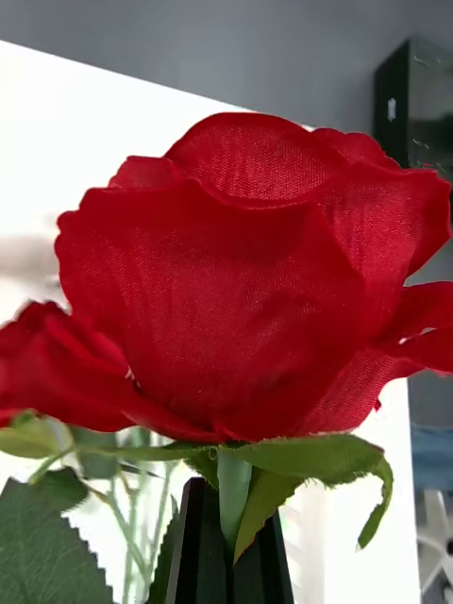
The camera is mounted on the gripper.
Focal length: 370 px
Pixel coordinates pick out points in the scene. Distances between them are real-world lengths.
The distance separating the spot at (25, 299) and the spot at (310, 546) is roughly 27.9 centimetres.
Comparing the spot at (310, 546) with the spot at (143, 48), the object at greater depth is the spot at (143, 48).
A string stretched from the spot at (292, 555) to the spot at (408, 65) would measure 169.8 centimetres.
When the spot at (124, 57) and the spot at (91, 91) are compared by distance to the camera, the closer is the spot at (91, 91).
Between the spot at (408, 65) and the spot at (25, 299), the lens is nearest to the spot at (25, 299).
Going straight from the spot at (143, 48) to the spot at (91, 91) covers 100.5 centimetres.
The spot at (292, 555) has a depth from the camera of 27.5 centimetres.
